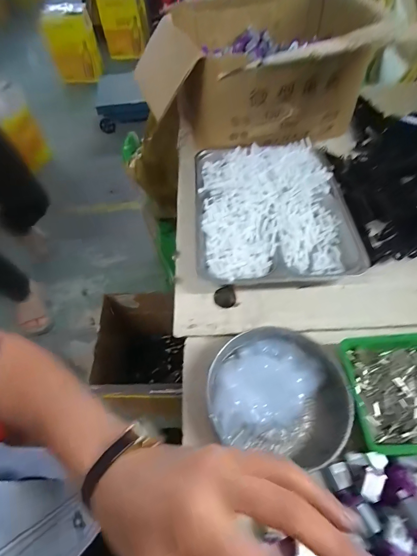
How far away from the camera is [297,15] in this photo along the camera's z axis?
600 millimetres

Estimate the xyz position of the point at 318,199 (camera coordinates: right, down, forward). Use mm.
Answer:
(167, -120, 463)

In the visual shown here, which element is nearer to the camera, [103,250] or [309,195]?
[309,195]

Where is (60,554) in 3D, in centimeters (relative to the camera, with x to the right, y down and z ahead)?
(-12.5, 23.4, 25.7)

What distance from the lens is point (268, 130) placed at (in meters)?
0.529

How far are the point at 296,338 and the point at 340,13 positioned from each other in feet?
2.117

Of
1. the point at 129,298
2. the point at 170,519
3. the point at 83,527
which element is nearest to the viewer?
the point at 170,519

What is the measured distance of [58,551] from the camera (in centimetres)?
25.7

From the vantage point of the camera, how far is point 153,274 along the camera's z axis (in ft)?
4.199

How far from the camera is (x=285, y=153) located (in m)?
0.514

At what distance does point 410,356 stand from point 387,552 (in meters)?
0.173

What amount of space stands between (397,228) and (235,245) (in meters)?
0.246

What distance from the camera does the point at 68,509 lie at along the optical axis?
0.961ft

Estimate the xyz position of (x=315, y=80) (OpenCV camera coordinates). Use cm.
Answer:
(16.6, -30.8, 47.5)

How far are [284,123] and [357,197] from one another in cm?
18.3

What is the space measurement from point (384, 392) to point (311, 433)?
0.085m

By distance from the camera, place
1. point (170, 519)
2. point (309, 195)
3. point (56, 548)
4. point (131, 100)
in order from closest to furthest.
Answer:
1. point (170, 519)
2. point (56, 548)
3. point (309, 195)
4. point (131, 100)

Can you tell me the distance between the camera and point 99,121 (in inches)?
69.98

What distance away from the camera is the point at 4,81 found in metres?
2.151

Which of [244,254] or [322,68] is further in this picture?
[322,68]

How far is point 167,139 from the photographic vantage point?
618 millimetres

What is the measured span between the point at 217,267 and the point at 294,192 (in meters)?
0.179

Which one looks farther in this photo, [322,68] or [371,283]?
[322,68]
